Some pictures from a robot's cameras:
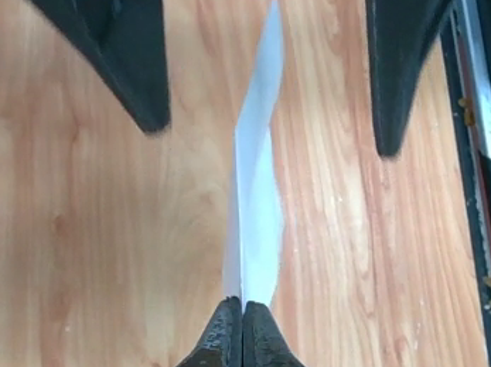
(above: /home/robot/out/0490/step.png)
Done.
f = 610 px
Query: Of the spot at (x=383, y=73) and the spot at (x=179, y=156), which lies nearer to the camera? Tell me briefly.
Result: The spot at (x=383, y=73), it seems.
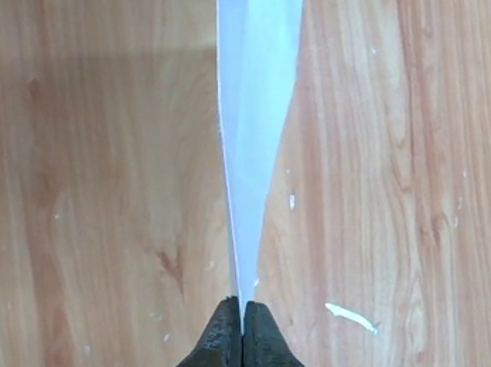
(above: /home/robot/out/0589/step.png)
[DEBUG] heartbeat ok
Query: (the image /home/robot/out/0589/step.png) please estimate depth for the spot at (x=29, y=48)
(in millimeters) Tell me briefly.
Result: About 308 millimeters.
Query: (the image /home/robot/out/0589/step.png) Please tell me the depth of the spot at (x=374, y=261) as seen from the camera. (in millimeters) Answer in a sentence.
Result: I'd estimate 327 millimeters.
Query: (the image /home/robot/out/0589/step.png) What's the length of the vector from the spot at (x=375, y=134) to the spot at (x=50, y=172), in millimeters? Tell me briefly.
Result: approx 170 millimeters
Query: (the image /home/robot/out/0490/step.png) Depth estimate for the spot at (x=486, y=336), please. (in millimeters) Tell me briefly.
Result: About 383 millimeters.
